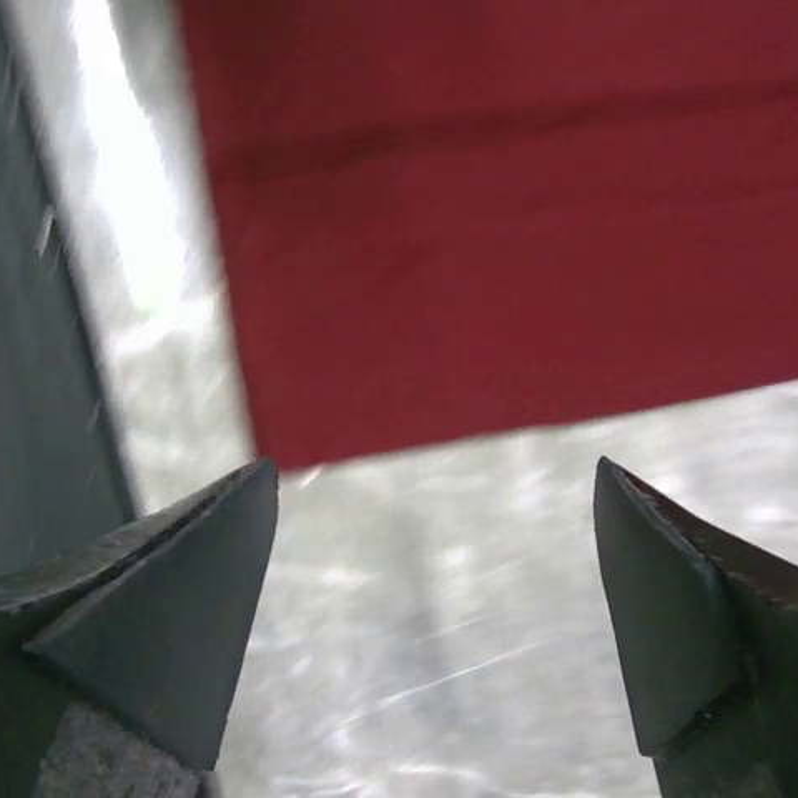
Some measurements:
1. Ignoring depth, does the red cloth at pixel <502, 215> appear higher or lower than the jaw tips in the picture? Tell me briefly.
In the picture, the red cloth at pixel <502, 215> appears higher than the jaw tips.
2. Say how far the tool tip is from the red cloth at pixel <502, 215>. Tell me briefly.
Measured at the fingertips, my distance to the red cloth at pixel <502, 215> is 191 mm.
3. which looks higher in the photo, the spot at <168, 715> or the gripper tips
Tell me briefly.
In the photo, the gripper tips appear higher than the spot at <168, 715>.
